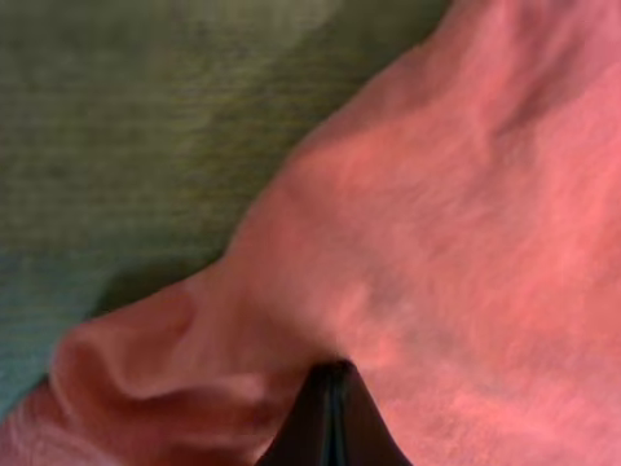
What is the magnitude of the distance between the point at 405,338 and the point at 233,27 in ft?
0.26

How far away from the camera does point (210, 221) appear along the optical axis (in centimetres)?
9.6

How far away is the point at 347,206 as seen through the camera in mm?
92

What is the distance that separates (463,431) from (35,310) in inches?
4.18

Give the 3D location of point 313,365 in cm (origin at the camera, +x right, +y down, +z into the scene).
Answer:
(0.1, 3.0, 9.6)

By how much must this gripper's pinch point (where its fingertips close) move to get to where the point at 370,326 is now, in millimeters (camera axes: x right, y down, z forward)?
(8, -13, 0)

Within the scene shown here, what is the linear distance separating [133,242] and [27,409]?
46mm

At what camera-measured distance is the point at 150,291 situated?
9.8 cm

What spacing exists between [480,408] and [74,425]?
9.7 centimetres

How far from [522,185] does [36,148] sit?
0.11m

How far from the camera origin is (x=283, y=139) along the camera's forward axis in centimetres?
9.4

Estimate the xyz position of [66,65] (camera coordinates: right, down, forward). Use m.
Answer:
(-0.050, -0.035, 0.090)

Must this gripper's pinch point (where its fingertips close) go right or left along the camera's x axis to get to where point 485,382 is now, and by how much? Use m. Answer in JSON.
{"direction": "right", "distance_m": 0.038}

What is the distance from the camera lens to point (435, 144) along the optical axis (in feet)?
0.30

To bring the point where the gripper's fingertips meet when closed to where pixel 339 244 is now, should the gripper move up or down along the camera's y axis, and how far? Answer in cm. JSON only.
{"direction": "up", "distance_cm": 3.1}

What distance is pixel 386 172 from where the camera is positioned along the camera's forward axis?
0.09 meters

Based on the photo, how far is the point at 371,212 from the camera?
3.63 inches

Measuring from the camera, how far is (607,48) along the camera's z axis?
0.297 feet

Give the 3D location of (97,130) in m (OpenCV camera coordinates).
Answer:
(-0.045, -0.022, 0.092)

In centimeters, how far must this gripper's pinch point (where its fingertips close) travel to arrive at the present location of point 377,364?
1.1

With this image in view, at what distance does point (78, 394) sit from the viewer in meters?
0.10
